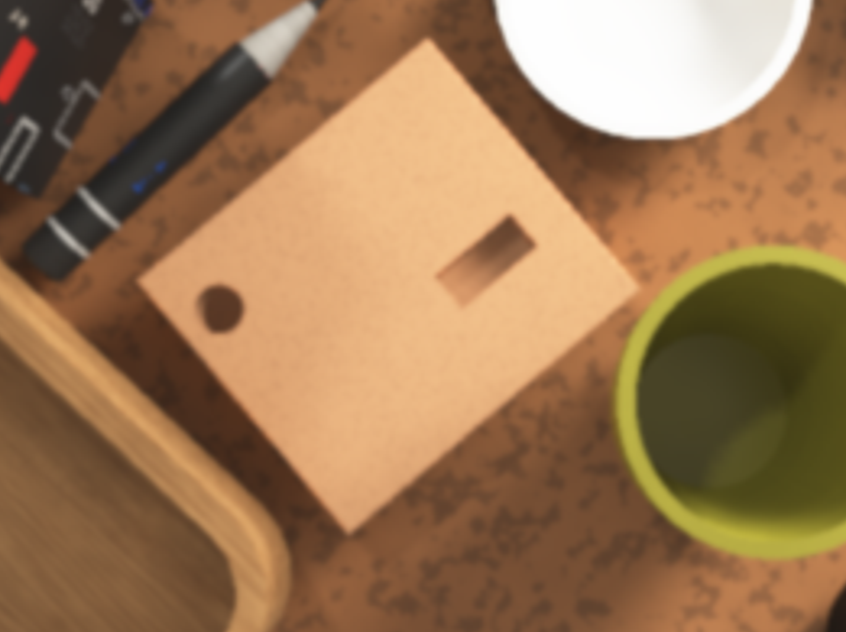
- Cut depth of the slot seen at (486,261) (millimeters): 9 mm
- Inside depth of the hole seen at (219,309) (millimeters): 11 mm
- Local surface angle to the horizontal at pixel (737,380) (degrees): 0°
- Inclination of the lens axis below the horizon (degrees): 83°
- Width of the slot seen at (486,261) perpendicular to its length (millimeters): 11 mm
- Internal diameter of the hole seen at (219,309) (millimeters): 13 mm
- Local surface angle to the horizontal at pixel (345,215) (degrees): 0°
